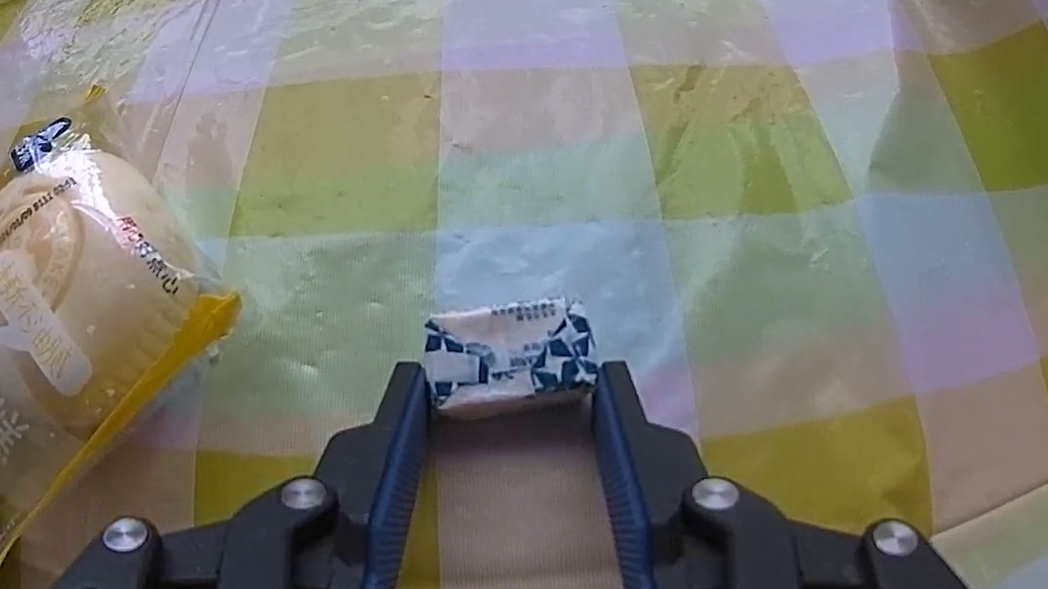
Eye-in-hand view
To bring the small blue-and-white wrapped candy to the cake bag at x=59, y=304, should the robot move it toward the left or the right side of the image? Return JSON. -> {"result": "left"}
I need to know whether the small blue-and-white wrapped candy is too wide for fingers that open to 37 mm. Is it? Return JSON. -> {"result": false}
